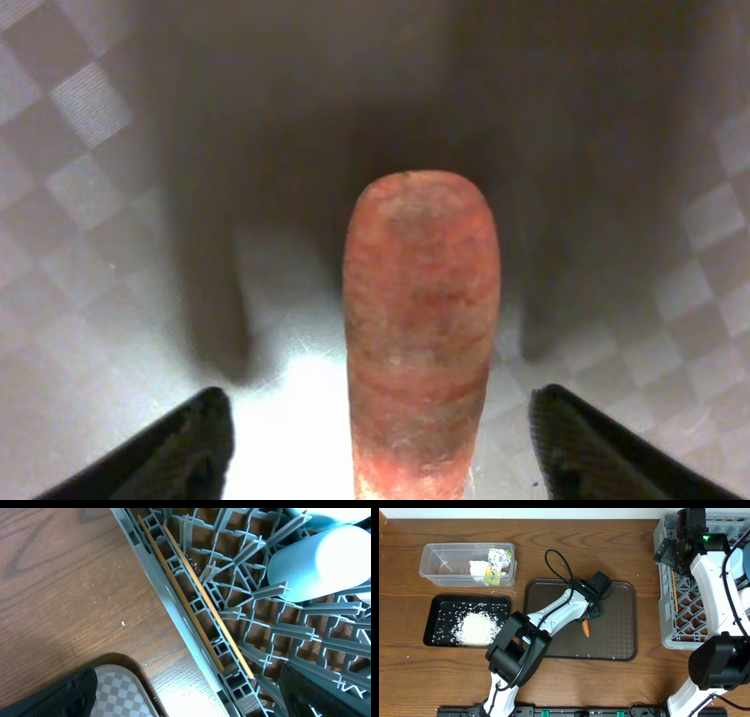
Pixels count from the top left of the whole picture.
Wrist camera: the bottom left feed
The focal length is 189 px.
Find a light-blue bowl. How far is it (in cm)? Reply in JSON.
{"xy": [319, 560], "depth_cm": 17.0}
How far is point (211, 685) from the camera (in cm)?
18.7
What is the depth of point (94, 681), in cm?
9.4
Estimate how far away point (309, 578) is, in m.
0.19
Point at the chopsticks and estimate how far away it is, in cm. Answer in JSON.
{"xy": [204, 594], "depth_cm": 25.3}
